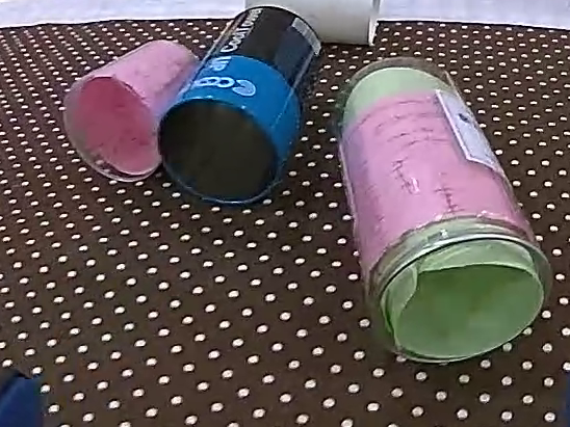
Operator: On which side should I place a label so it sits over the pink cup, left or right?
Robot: Left.
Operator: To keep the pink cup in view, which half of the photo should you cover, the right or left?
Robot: Right.
